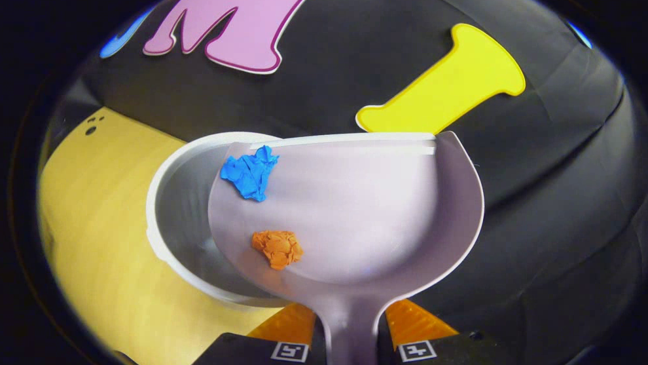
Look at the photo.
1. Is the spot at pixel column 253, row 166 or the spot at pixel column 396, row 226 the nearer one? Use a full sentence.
In the comparison between the spot at pixel column 253, row 166 and the spot at pixel column 396, row 226, the closer to the camera is the spot at pixel column 396, row 226.
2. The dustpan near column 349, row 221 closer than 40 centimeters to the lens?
yes
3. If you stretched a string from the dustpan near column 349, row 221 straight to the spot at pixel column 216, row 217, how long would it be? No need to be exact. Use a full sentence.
The dustpan near column 349, row 221 and the spot at pixel column 216, row 217 are 10 centimeters apart.
